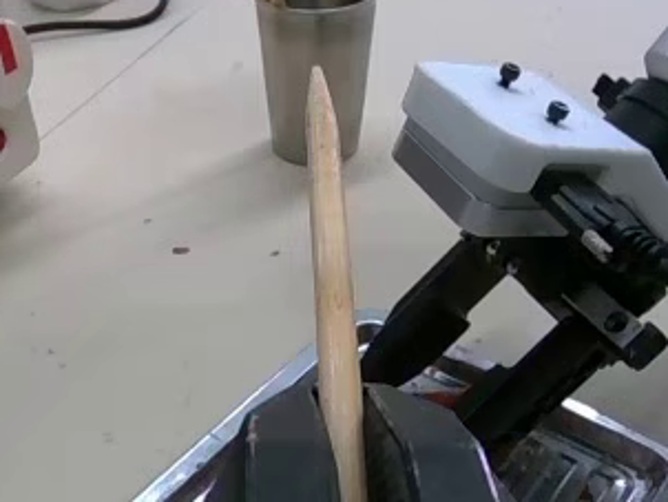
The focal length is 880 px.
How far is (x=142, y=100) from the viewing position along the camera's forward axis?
544mm

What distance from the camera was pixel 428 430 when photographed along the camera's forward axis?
8.1cm

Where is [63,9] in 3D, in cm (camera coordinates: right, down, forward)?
(-19.7, -17.4, 64.4)

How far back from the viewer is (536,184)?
0.216 metres

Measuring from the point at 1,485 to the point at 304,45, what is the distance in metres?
0.242

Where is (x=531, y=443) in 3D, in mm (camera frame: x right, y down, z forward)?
(69, 67, 303)

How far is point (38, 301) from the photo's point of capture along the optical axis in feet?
1.267

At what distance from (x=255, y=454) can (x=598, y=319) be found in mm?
188

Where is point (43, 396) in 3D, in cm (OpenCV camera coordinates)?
(-11.6, 5.8, 33.7)

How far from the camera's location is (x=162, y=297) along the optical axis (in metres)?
0.389

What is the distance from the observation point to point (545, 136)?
0.214 meters

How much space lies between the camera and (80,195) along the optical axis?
0.454 meters

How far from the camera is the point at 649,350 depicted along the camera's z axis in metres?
0.249

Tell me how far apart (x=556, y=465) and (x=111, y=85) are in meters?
0.386

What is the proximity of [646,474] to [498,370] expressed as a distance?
63 millimetres

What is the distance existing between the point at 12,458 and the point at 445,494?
0.278 meters

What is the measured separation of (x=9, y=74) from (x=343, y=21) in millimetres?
153

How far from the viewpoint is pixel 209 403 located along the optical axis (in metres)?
0.333
